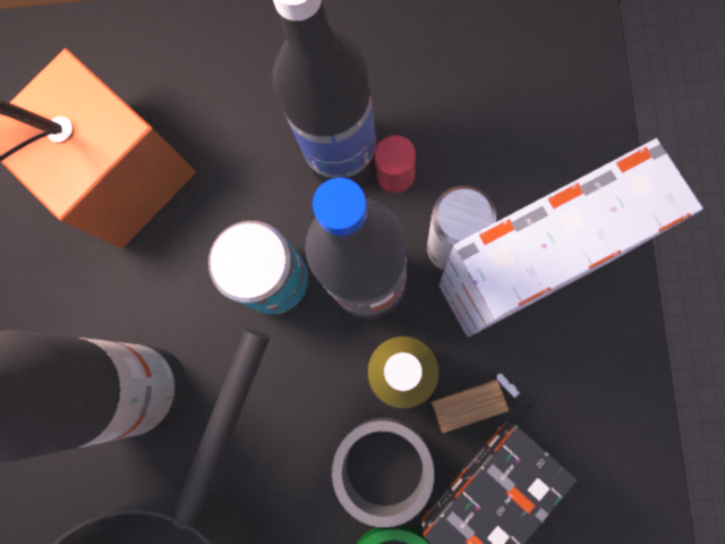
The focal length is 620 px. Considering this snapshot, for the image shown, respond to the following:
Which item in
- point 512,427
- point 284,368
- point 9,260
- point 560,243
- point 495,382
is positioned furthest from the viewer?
point 9,260

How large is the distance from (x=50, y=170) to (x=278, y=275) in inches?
9.02

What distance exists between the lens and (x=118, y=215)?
61.7 centimetres

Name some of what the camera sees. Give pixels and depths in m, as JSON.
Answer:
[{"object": "cylinder", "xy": [394, 163], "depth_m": 0.600}, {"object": "box", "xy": [565, 236], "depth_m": 0.438}, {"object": "bottle", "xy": [403, 372], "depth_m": 0.499}]

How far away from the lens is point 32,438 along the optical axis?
398 mm

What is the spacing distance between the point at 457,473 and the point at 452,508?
8.1 centimetres

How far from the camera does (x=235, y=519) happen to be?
584mm

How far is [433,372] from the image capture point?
53.0 centimetres

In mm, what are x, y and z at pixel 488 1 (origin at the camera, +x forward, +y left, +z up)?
(690, -142, 303)

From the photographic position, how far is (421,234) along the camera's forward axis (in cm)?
65.0

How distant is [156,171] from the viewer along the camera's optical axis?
615mm

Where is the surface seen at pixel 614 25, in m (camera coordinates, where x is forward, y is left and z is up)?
(0.675, -0.276, 0.270)

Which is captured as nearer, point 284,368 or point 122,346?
point 122,346

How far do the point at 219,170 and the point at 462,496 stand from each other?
1.371 ft

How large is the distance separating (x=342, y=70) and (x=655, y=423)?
1.468 ft

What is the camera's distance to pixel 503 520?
0.523m

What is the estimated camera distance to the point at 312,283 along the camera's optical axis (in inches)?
25.57

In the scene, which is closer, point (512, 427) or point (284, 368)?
point (512, 427)
